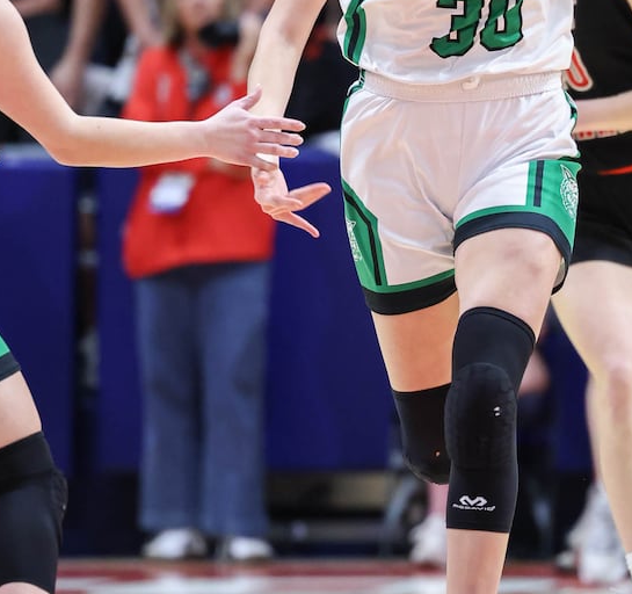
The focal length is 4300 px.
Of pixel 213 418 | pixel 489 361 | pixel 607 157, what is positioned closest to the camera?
pixel 489 361

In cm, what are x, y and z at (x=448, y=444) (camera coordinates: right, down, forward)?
(27, 31, 893)

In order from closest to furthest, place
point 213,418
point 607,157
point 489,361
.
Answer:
point 489,361, point 607,157, point 213,418

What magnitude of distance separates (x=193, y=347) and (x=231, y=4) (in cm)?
158

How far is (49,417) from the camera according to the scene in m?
20.1

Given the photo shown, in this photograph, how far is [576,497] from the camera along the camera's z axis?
65.5 ft

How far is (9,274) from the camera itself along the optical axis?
65.9ft

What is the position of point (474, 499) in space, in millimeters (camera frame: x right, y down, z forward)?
(325, 413, 8800)

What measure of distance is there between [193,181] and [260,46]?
9.89 meters

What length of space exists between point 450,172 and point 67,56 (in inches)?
462

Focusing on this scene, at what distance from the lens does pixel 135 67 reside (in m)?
20.5

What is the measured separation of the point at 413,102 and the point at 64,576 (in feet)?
28.0

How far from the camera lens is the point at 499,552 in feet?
28.9

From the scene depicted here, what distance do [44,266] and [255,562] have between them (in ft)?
6.30

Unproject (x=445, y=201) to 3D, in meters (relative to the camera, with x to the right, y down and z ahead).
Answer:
(0.29, -0.21, 9.65)

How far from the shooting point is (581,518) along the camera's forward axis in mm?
19668

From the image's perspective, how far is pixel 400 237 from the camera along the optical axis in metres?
9.73

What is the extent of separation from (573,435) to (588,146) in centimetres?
735

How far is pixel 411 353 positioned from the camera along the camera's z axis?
33.0 feet

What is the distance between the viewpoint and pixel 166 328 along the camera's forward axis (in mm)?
19503

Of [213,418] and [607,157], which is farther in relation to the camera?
[213,418]

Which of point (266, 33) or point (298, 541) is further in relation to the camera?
point (298, 541)
